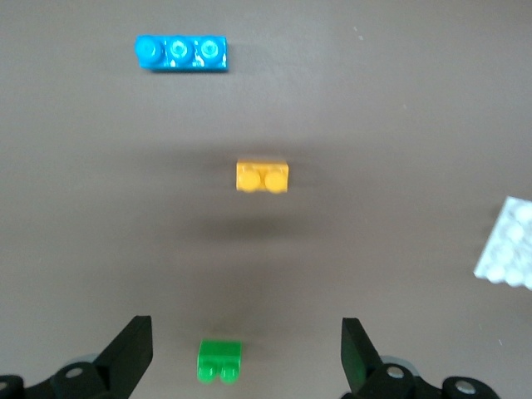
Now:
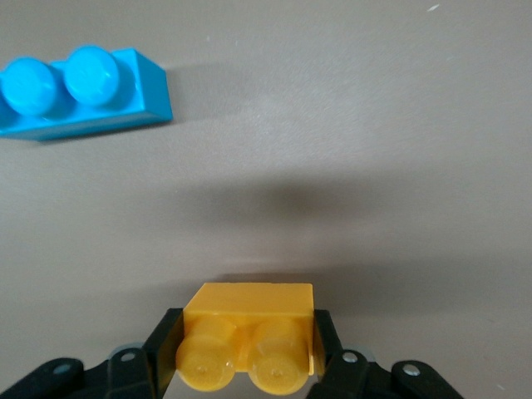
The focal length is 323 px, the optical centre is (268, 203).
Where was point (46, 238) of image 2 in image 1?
[147, 126]
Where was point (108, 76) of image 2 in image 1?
[216, 50]
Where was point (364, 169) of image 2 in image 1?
[319, 110]
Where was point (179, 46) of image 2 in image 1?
[237, 32]
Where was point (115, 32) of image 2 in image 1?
[204, 18]
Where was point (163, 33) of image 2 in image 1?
[229, 24]
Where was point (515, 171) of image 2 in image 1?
[385, 121]
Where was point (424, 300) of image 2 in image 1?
[338, 178]
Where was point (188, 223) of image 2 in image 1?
[229, 126]
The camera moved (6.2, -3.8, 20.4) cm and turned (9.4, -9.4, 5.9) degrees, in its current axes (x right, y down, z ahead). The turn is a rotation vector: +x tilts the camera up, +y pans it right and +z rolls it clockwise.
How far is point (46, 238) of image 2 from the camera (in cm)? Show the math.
Match in image 1: (147, 126)
Lens distortion: small
With the camera's turn undone = (147, 126) rotated by (-9.4, 9.4, -5.9) degrees = (202, 192)
Parallax in x = 202 - 46 = 156 px
Pixels from centre = 202 - 268 = -66 px
Depth = (focal length * move right - pixels from centre * move ahead) / parallax = (323 * 6.2 - (-66) * 20.4) / 156 = (2002.6 - (-1346.4)) / 156 = 3349 / 156 = 21.5 cm
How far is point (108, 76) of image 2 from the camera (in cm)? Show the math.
Match in image 1: (216, 50)
Lens distortion: small
With the camera's turn undone = (216, 50) rotated by (-9.4, 9.4, -5.9) degrees = (259, 115)
Parallax in x = 259 - 108 = 151 px
Pixels from centre = 259 - 268 = -9 px
Depth = (focal length * move right - pixels from centre * move ahead) / parallax = (323 * 6.2 - (-9) * 20.4) / 151 = (2002.6 - (-183.6)) / 151 = 2186.2 / 151 = 14.5 cm
